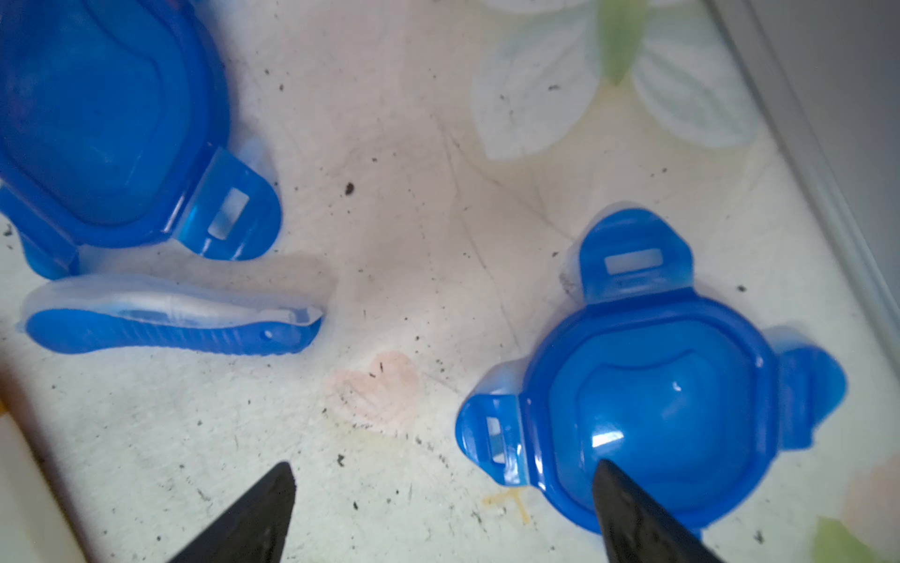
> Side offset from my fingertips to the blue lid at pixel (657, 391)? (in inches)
right by 2.8
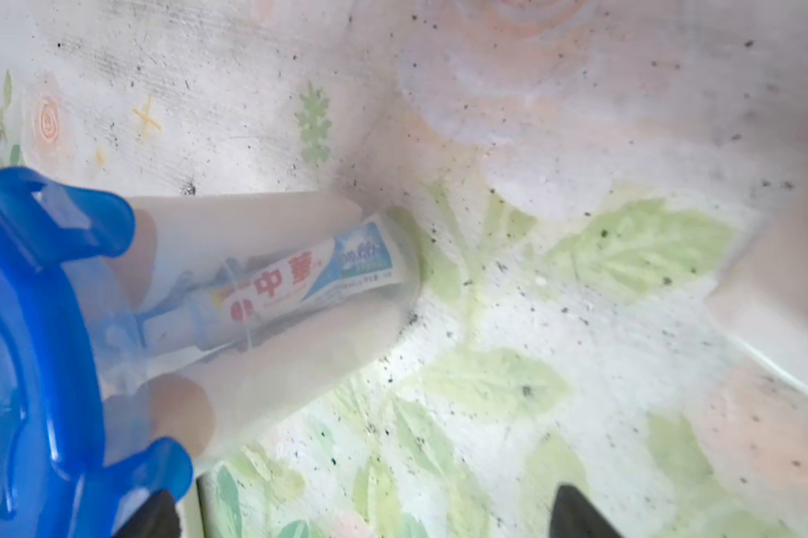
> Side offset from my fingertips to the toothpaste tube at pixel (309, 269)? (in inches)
left by 0.8
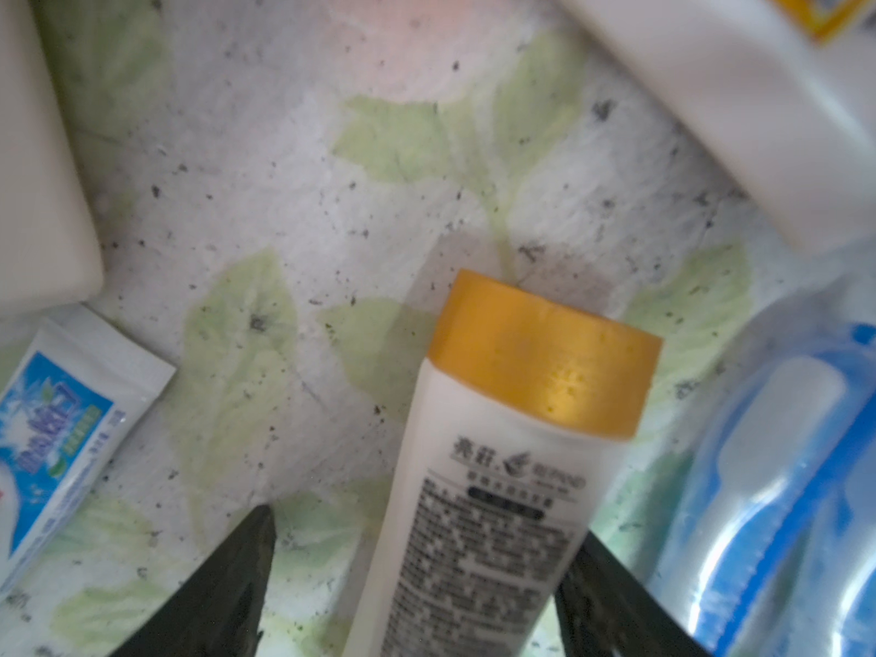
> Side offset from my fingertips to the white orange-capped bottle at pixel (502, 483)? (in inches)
right by 0.6
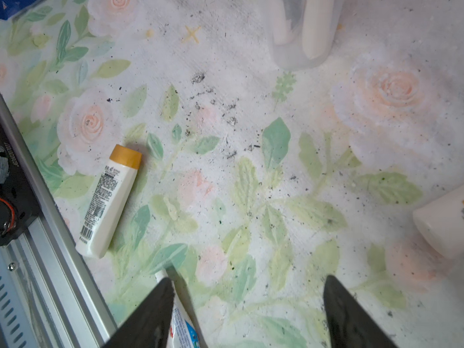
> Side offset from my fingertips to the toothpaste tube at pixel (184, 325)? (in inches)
left by 2.5
